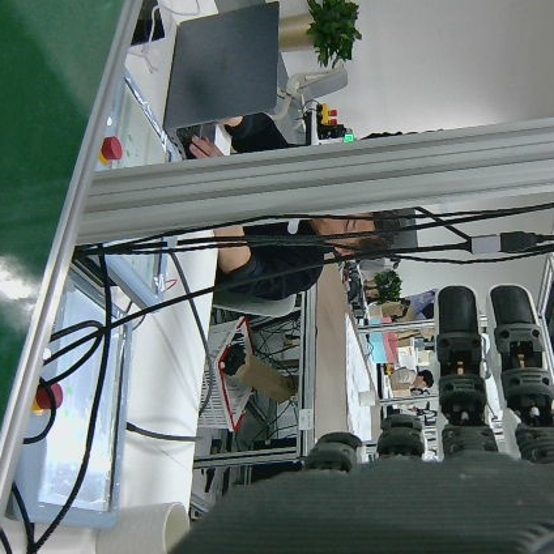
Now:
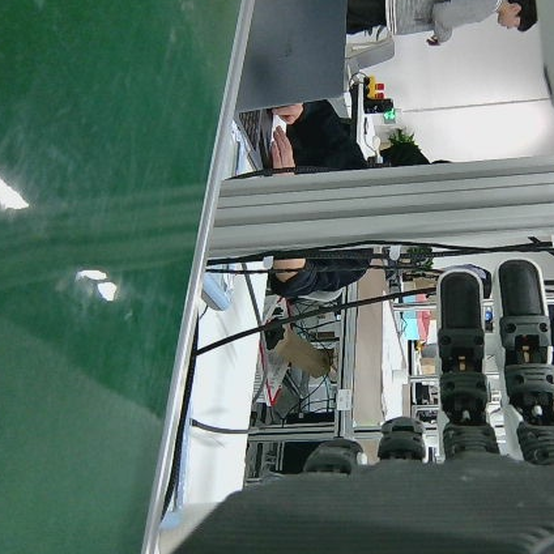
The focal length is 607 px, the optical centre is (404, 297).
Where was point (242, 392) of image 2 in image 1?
[188, 401]
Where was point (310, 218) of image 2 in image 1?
[211, 195]
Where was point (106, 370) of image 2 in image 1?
out of view
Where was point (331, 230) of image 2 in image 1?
[231, 205]
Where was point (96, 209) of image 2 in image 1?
out of view
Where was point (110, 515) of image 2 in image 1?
out of view
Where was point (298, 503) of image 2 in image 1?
on the gripper
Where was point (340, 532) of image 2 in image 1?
on the gripper
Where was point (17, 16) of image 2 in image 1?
out of view
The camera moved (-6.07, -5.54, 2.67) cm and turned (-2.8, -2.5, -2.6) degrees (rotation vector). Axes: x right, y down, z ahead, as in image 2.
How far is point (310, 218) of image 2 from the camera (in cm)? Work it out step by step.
Same point in image 1: (211, 195)
Lens distortion: small
Corrected for the turn = (211, 195) rotated by (2.8, 2.5, 2.6) degrees = (244, 158)
Shift in x = 244 - 310 = -66 px
Pixels from centre = 244 - 404 = -160 px
Depth = (focal length * move right - pixels from centre * move ahead) / shift = (607 * (-6.07) - (-160) * 2.67) / (-66) = (-3684.49 - (-427.2)) / (-66) = -3257.29 / (-66) = 49.4 cm
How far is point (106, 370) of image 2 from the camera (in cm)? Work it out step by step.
Same point in image 1: out of view, so can't triangulate
Estimated depth ≈ 22.3 cm
